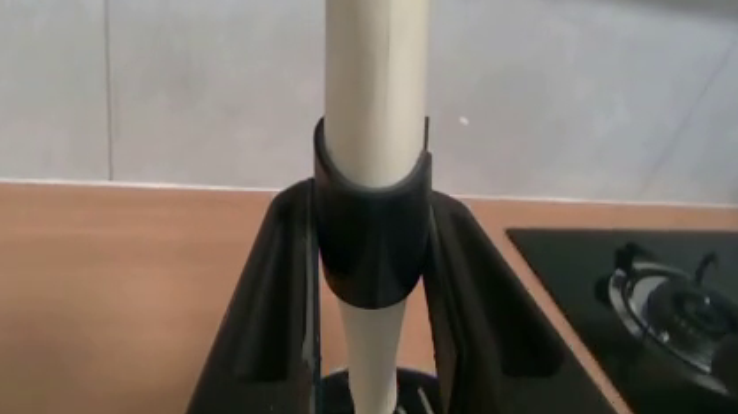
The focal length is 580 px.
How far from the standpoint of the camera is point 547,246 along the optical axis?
79.1cm

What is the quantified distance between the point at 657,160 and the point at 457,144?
13.07 inches

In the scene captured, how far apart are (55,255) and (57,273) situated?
25 millimetres

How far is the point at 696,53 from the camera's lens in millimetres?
769

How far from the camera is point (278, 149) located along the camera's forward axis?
719 millimetres

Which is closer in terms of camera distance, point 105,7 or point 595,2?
point 105,7

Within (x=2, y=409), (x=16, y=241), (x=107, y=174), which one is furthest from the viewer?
(x=107, y=174)

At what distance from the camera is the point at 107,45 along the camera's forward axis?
1.895 ft

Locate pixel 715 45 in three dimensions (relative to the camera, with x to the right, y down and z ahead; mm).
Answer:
(441, -206, 765)

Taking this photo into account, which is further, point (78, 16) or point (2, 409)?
point (78, 16)

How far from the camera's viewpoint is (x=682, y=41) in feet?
2.492

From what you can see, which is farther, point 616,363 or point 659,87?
point 659,87

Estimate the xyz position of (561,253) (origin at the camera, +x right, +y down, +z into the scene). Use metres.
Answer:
(0.257, 0.064, 0.787)

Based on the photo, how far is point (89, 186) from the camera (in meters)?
0.624

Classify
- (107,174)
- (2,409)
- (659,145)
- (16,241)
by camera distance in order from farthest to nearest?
(659,145)
(107,174)
(16,241)
(2,409)

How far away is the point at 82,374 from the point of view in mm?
436

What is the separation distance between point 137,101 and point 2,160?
0.556 feet

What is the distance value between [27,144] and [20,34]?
0.130 m

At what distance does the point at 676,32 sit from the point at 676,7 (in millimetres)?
33

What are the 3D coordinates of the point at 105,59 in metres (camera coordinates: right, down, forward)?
(-0.279, -0.156, 0.586)

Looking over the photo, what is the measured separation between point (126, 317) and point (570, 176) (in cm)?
68.7

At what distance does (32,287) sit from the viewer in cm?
48.9

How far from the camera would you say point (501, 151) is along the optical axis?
842mm
